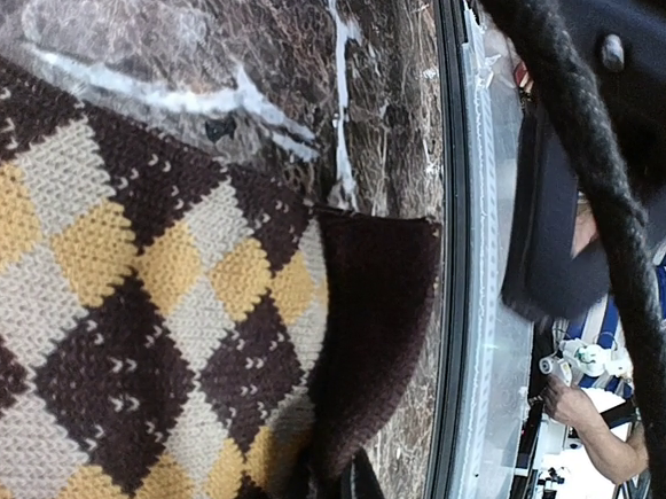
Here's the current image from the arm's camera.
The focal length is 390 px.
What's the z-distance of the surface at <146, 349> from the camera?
54 mm
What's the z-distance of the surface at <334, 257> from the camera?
97 mm
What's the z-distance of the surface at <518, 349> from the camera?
436 mm
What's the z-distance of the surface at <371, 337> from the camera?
91 mm
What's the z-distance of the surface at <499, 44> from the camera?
440 mm
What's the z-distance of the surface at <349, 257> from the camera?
96 mm
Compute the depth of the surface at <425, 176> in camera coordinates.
170 mm
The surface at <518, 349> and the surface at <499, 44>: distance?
391 mm
